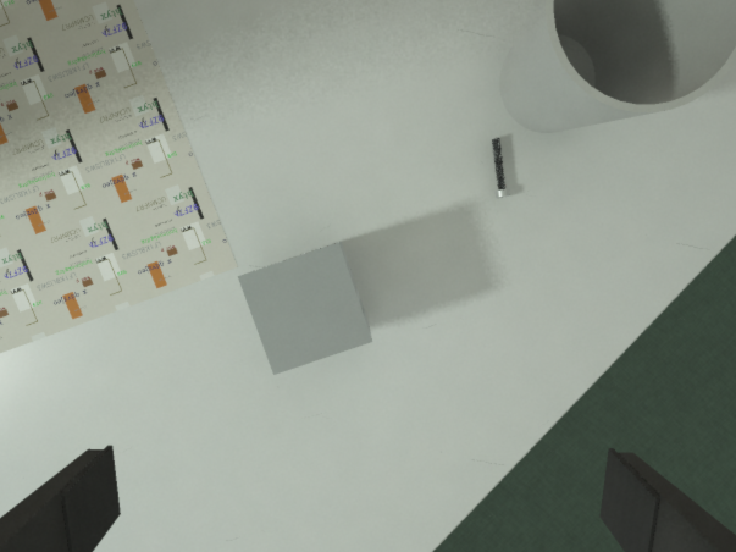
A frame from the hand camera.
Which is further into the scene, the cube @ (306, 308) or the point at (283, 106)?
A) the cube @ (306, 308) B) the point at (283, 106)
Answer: B
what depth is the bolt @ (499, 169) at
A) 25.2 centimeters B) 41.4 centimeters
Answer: A
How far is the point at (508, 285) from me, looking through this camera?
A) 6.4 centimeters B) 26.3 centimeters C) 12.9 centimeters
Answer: B
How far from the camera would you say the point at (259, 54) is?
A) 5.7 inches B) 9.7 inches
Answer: B
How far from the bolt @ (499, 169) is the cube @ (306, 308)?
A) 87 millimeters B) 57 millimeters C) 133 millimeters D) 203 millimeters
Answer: C
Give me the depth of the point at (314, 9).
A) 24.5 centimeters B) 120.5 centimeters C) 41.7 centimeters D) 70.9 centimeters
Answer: A
